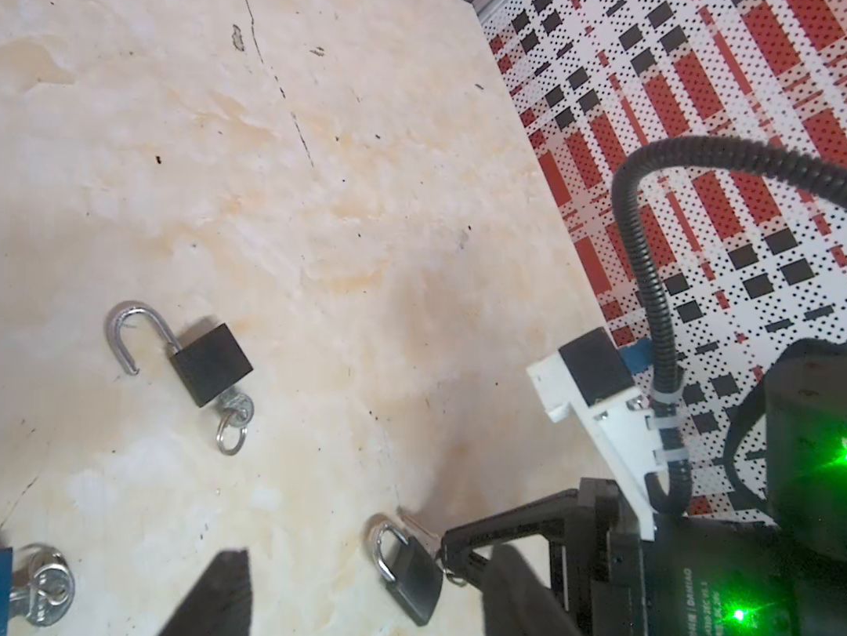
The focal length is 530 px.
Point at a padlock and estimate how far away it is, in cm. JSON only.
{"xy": [414, 575], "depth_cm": 29.3}
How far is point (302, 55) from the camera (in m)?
0.420
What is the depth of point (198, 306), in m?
0.285
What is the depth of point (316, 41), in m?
0.439
